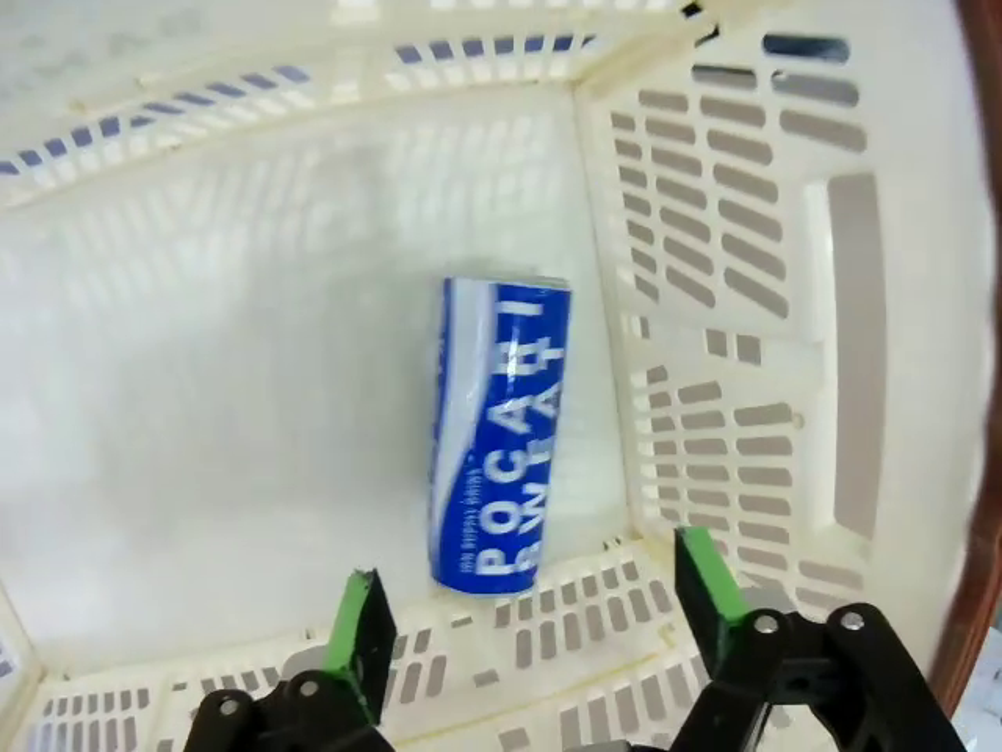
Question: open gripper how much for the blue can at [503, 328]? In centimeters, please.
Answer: It measures about 4.7 centimeters.

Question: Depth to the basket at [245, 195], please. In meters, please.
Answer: About 0.209 meters.

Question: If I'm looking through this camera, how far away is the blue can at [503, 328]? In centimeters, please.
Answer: Roughly 20.6 centimeters.

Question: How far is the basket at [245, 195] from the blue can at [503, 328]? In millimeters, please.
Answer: Straight line: 120 millimeters.

